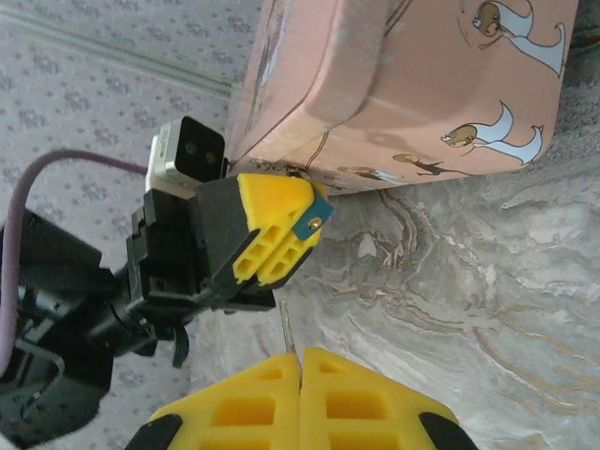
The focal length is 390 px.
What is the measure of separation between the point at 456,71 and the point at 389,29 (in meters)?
0.026

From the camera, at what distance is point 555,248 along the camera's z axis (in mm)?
158

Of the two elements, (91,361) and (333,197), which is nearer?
(91,361)

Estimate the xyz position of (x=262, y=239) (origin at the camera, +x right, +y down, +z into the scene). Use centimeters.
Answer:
(-1.9, 0.8, 19.7)

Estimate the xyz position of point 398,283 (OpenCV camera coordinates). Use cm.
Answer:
(6.2, 3.6, 24.2)

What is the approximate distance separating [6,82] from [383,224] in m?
0.780

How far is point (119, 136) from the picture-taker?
769 mm

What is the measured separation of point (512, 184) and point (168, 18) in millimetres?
690

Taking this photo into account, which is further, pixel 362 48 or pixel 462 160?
pixel 462 160

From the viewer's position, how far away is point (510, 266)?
0.175 m

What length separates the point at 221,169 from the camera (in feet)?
0.851

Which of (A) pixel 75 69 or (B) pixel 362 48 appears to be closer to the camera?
(B) pixel 362 48

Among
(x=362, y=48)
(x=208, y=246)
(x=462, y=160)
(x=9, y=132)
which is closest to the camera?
(x=362, y=48)

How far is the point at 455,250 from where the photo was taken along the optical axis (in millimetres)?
205

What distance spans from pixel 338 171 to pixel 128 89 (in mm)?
740

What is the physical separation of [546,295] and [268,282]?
5.45 inches

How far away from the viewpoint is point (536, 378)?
0.511 feet

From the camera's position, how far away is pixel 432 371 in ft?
0.672

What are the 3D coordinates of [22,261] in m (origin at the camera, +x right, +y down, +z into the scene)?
(-0.153, 0.020, 0.207)

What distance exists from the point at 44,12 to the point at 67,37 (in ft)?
0.167

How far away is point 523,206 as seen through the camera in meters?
0.175

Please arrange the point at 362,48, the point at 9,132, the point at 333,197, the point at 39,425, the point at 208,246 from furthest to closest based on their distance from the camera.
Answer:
the point at 9,132 > the point at 333,197 > the point at 39,425 > the point at 208,246 > the point at 362,48

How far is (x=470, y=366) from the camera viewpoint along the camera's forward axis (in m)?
0.184
